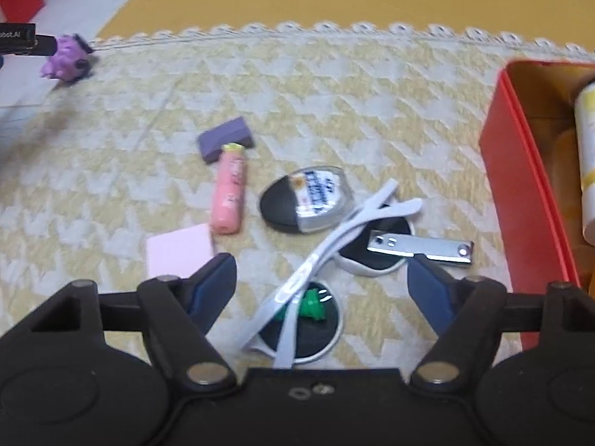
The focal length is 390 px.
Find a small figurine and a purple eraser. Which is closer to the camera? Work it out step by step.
Small figurine: pixel (69, 66), depth: about 32.5 cm
Purple eraser: pixel (232, 132), depth: about 25.6 cm
Depths: 25.6 < 32.5
Closer: purple eraser
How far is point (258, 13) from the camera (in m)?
0.375
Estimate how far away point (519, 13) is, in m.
0.349
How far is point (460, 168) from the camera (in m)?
0.243
